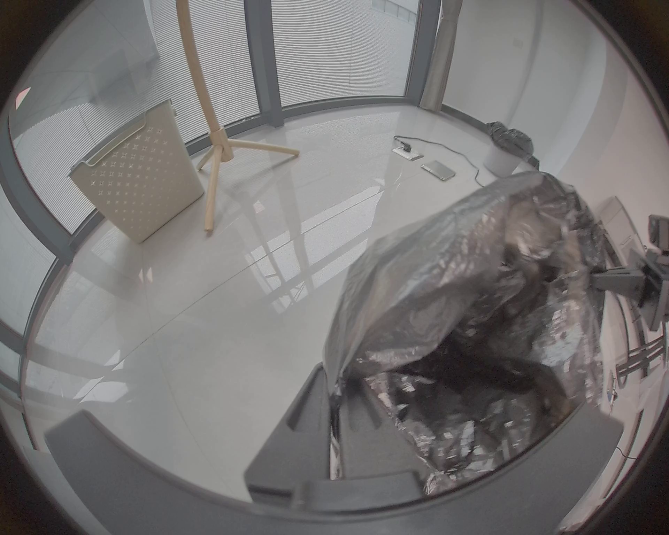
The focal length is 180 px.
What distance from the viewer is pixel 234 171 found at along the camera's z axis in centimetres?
61.2

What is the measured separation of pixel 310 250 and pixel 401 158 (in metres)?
0.610

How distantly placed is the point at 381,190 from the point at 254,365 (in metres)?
0.589

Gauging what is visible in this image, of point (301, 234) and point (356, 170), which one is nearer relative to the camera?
point (301, 234)

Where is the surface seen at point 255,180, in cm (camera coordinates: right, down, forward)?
(-28.0, -31.3, 57.5)

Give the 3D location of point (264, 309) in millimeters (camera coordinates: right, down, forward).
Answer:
(-143, 87, 356)

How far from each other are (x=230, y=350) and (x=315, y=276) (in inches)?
9.34

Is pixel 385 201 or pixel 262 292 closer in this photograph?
pixel 262 292

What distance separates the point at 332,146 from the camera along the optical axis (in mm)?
709

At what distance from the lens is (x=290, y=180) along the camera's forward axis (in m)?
0.572

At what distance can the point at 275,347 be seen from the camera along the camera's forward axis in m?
0.320

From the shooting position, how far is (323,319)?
351 millimetres

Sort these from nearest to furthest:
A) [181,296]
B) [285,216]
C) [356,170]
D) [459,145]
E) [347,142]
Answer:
[181,296] → [285,216] → [356,170] → [347,142] → [459,145]

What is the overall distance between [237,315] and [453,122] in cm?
209.8

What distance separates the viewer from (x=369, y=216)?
49.0 centimetres

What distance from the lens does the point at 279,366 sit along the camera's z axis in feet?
0.994

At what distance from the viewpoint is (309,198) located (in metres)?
0.524

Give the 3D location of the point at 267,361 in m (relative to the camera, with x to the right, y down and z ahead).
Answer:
(-0.124, 0.177, 0.306)

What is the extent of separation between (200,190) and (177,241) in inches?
8.38

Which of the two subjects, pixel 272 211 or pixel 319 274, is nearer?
pixel 319 274

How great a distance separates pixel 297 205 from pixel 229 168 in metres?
0.409

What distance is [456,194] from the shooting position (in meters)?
0.574

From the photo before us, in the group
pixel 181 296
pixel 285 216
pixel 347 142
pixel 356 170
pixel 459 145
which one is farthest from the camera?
pixel 459 145
